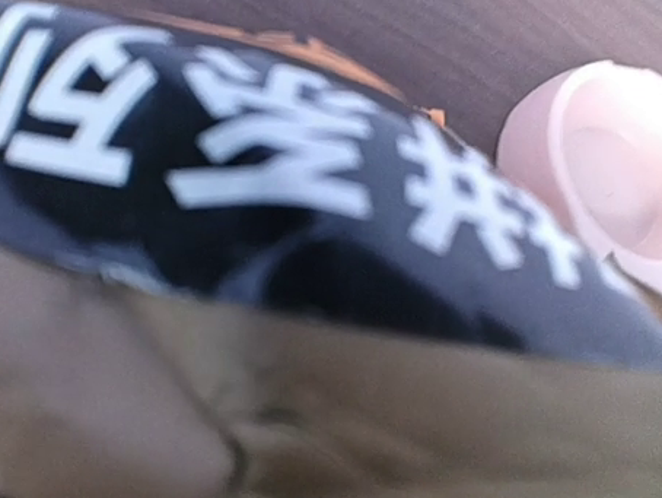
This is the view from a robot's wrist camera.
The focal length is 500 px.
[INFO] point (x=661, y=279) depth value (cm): 23.7
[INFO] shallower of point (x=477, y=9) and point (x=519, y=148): point (x=519, y=148)
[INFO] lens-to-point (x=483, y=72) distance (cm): 31.5
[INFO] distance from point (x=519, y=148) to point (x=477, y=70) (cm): 7.2
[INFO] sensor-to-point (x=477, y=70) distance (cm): 31.5
